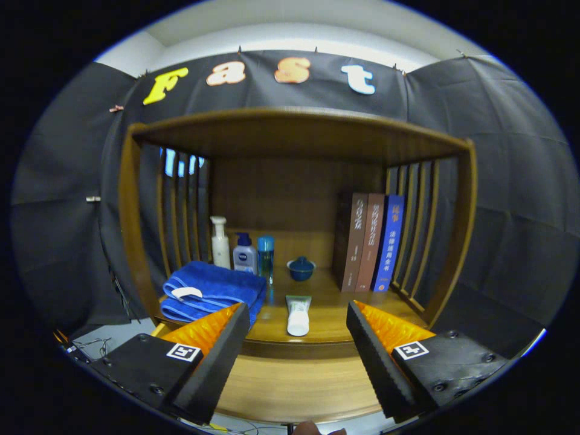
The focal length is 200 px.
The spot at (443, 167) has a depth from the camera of 692 mm.
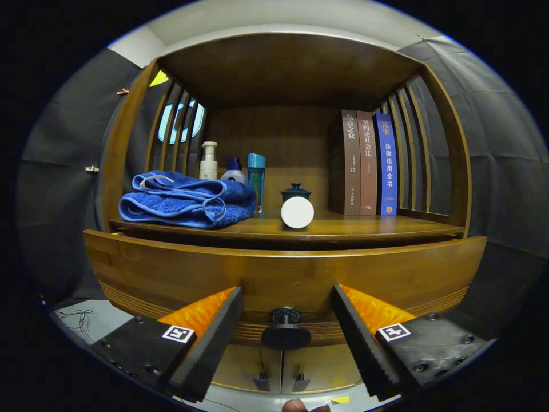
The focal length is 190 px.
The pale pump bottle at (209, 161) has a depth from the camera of 402 mm.
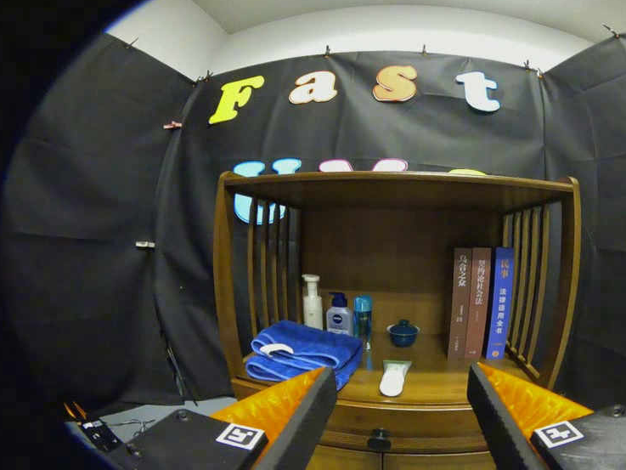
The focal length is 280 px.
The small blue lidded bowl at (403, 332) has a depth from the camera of 545 mm.
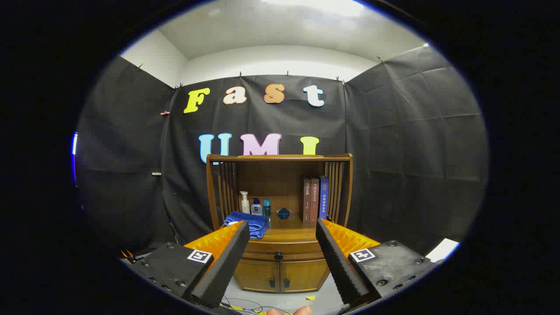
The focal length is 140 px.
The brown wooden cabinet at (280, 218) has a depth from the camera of 733 mm.
